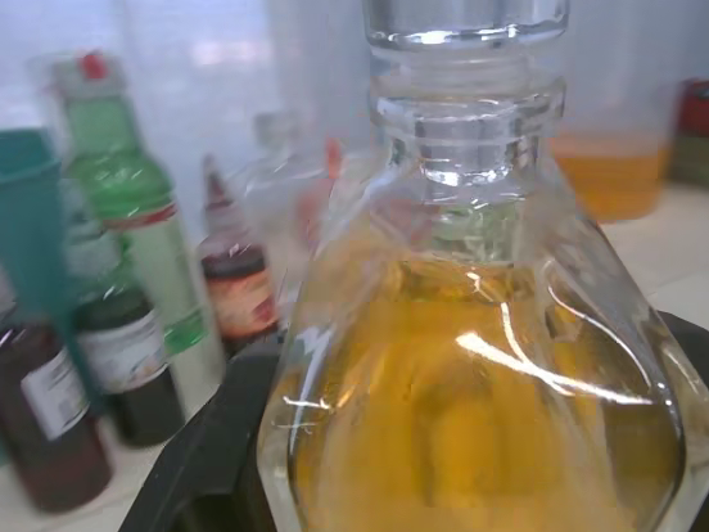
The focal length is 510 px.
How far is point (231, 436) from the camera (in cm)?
6.3
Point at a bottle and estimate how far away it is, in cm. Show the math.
Pixel: (233, 256)
Edges: (200, 260), (261, 245)
Size in pixels = sqrt((261 - 200)**2 + (260 - 245)**2) = 63 px
Real size ~ 3.5 cm
Depth = focal length * real size / size in pixels = 510 * 3.5 / 63 = 28.3 cm
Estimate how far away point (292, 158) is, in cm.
32.0
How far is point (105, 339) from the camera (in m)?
0.249
